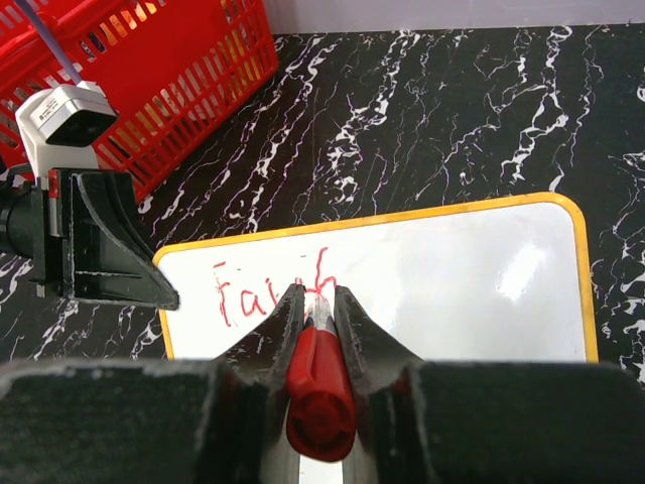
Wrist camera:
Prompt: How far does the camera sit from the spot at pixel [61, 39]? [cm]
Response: 39.6 cm

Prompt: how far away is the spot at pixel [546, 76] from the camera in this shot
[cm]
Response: 49.1 cm

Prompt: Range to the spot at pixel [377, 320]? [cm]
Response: 26.1 cm

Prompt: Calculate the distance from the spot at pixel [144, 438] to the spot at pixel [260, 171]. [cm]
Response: 53.1 cm

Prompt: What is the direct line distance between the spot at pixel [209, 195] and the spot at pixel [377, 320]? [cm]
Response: 36.7 cm

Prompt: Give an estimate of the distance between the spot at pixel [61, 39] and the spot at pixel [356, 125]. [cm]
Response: 34.4 cm

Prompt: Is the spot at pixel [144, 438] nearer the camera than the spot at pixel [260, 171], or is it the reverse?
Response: The spot at pixel [144, 438]

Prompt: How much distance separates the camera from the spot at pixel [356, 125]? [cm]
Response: 53.9 cm

